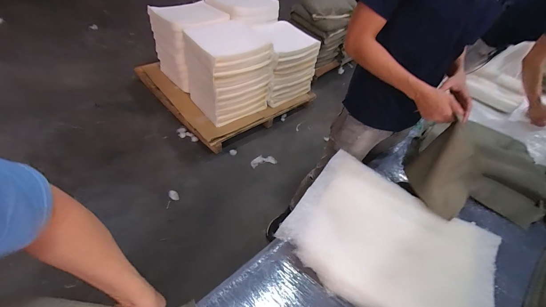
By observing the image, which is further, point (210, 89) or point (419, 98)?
point (210, 89)

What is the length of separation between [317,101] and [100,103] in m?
1.761

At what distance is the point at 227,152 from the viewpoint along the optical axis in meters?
1.825

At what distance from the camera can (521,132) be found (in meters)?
1.447

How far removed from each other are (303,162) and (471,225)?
110.9 cm

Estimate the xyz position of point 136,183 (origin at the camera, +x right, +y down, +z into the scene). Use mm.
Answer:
(-847, 189, 1587)

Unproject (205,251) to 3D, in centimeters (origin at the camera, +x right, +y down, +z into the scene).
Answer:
(-35.9, 52.0, 136.1)

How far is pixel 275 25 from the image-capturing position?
2029 mm

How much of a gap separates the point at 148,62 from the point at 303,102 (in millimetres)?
1410

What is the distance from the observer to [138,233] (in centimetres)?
135.5

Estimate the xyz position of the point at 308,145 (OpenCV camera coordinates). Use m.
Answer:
(0.269, -0.059, 1.944)

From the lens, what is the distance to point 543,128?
1491mm

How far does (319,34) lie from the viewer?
2.270m

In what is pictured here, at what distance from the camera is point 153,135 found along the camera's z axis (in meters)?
1.862

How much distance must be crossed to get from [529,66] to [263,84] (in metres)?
1.528

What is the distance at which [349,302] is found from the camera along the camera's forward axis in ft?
2.212

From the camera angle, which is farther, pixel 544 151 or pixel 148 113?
pixel 148 113

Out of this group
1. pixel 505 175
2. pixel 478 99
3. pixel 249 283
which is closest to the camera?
pixel 249 283

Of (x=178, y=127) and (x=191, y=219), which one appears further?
(x=178, y=127)

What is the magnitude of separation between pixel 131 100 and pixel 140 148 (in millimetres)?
501

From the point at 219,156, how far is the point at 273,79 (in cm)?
69.1

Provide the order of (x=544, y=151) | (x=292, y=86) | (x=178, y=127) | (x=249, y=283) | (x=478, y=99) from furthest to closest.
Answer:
(x=292, y=86)
(x=178, y=127)
(x=478, y=99)
(x=544, y=151)
(x=249, y=283)

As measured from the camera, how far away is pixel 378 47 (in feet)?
2.484
